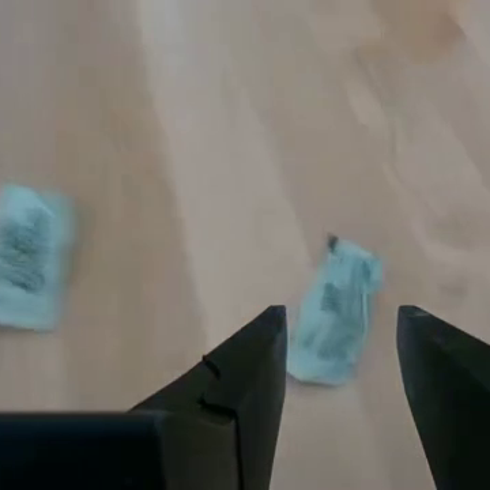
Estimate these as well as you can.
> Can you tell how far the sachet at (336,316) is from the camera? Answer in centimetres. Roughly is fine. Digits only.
17
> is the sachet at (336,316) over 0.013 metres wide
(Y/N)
Y.
